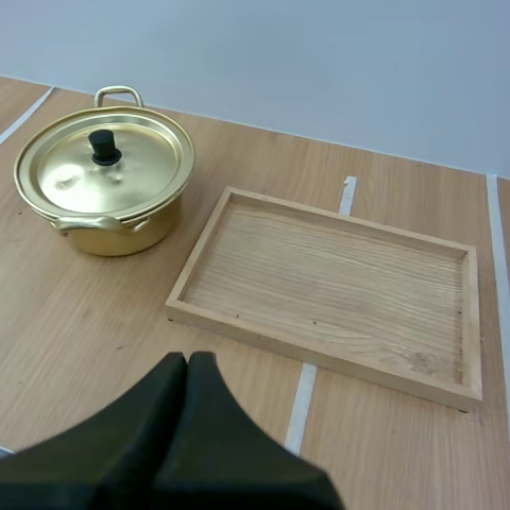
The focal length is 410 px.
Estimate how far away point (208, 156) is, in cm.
51.7
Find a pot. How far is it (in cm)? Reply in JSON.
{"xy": [104, 172], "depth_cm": 38.2}
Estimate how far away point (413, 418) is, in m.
0.323
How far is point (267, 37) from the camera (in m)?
0.463
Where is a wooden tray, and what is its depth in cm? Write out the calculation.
Location: (369, 302)
Edges: (195, 246), (479, 331)
Apparent size = √((479 − 195)² + (331 − 246)²) = 296 px
Real size ≈ 26.0 cm
Distance from the camera = focal length × real size ÷ apparent size = 410 × 26.0 ÷ 296 = 36.0 cm
